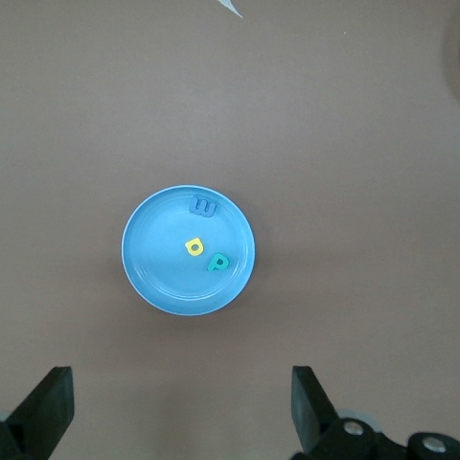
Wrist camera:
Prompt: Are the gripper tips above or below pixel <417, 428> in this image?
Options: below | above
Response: above

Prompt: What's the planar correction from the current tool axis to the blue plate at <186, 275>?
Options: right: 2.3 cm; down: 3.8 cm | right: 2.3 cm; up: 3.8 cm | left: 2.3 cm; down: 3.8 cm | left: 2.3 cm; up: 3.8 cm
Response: left: 2.3 cm; down: 3.8 cm

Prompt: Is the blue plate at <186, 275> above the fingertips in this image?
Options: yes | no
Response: yes

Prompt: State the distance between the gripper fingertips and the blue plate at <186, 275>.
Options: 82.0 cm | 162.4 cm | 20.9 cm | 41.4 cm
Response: 41.4 cm

